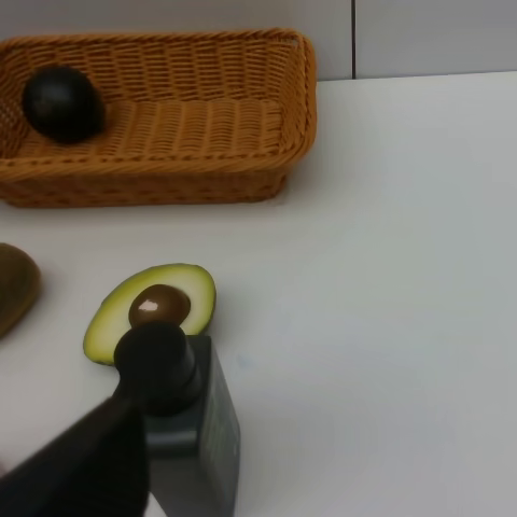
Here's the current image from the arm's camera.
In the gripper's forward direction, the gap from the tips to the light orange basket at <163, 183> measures 39.9 cm.
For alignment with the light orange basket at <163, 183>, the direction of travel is left.
